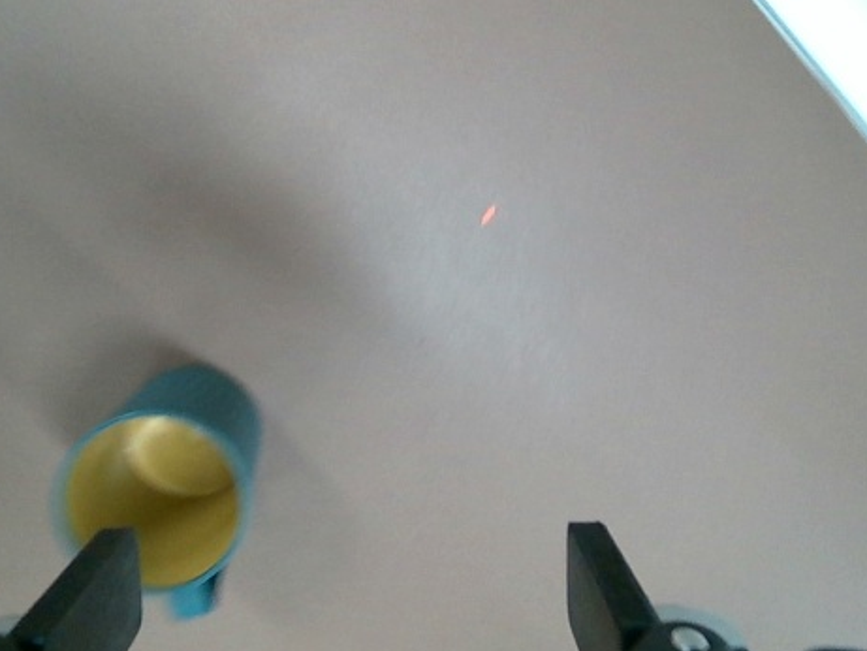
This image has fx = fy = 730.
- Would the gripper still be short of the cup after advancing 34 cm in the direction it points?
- no
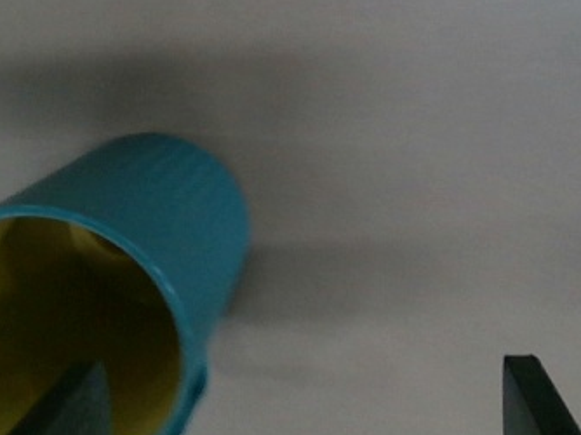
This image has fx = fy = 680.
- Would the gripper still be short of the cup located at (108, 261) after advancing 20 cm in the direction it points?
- no
